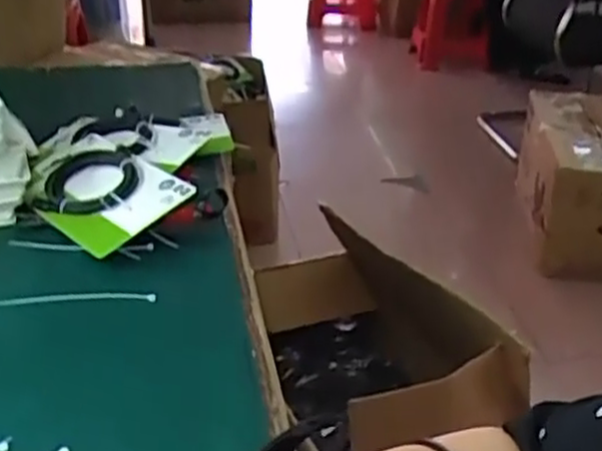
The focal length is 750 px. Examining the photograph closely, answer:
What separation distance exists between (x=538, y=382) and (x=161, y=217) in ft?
3.987

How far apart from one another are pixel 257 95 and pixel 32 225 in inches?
51.08

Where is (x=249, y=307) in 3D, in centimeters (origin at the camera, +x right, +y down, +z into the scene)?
(-3.8, 6.1, 55.4)

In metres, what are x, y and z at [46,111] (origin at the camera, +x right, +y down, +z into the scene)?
(-0.345, -0.155, 1.028)

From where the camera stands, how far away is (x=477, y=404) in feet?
3.589

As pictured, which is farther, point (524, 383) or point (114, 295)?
point (524, 383)

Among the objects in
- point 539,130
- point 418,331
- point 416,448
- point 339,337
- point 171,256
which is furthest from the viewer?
point 539,130

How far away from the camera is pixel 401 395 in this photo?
974 millimetres

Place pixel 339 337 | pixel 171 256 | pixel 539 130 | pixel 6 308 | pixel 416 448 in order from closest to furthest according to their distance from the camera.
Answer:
pixel 416 448
pixel 6 308
pixel 171 256
pixel 339 337
pixel 539 130

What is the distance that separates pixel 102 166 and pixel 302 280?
89.1 cm

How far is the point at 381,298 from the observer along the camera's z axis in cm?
133.2

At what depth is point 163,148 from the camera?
2.351 ft

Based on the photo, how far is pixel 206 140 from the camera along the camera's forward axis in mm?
739

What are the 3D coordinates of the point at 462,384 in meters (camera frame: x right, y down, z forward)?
(0.226, 0.223, 1.034)

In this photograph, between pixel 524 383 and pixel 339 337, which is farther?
pixel 339 337

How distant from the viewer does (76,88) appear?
100.7 cm

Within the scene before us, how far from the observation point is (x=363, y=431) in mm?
983

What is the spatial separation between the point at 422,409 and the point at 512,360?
21.6cm

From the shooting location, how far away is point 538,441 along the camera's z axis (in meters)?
0.343

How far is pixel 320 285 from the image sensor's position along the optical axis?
154.1 centimetres

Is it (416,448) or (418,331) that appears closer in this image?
(416,448)

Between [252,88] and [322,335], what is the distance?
28.32 inches

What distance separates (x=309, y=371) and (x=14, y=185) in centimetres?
88.4
